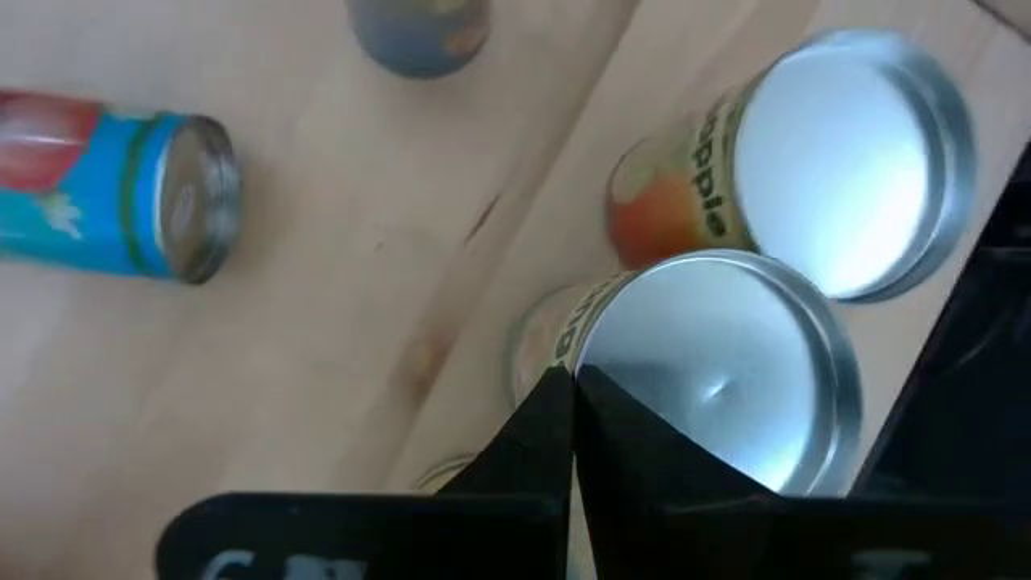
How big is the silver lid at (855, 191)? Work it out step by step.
Actual span ≈ 6.5 cm
Edge pixels: (855, 31), (855, 298)
Span in the image = 298 - 31 = 267 px
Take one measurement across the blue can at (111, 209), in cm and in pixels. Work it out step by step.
Actual span ≈ 5.6 cm
Edge pixels: (103, 271), (126, 112)
Span in the image = √((126 - 103)² + (271 - 112)²) = 161 px
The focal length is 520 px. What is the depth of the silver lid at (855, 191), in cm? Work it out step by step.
Depth = focal length · actual span / span in the image = 520 · 6.5 / 267 = 12.7 cm
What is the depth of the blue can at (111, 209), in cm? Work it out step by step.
Depth = focal length · actual span / span in the image = 520 · 5.6 / 161 = 18.1 cm
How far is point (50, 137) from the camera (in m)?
0.170
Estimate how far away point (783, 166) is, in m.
0.127
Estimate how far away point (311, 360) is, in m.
0.246
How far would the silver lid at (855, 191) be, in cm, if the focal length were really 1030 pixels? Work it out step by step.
Depth = focal length · actual span / span in the image = 1030 · 6.5 / 267 = 25.1 cm
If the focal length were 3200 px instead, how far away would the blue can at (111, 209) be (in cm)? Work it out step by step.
Depth = focal length · actual span / span in the image = 3200 · 5.6 / 161 = 111.3 cm
